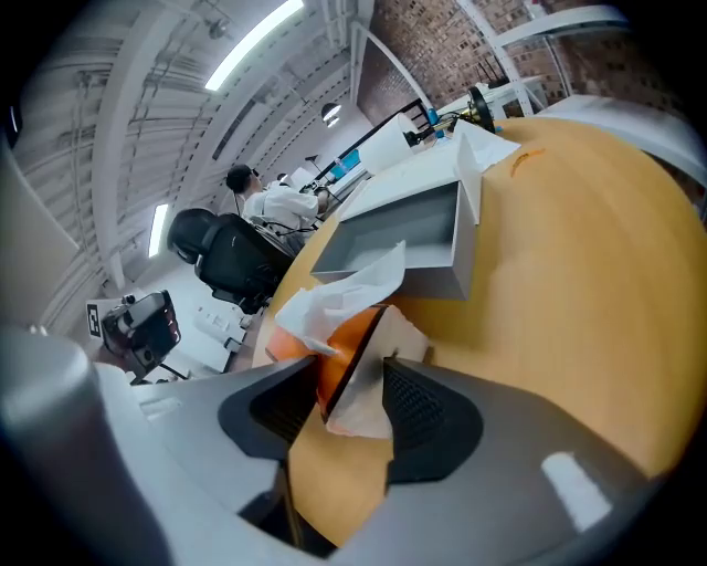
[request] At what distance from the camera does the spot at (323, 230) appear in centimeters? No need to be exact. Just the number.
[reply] 66
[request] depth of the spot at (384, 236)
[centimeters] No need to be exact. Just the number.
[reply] 30
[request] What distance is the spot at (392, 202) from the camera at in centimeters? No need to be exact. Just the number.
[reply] 26
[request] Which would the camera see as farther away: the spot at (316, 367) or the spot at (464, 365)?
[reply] spot at (464, 365)
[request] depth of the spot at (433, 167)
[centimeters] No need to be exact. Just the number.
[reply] 19
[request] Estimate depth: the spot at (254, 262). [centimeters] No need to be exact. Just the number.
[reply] 65
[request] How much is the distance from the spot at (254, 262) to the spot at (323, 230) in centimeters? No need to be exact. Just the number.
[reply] 32
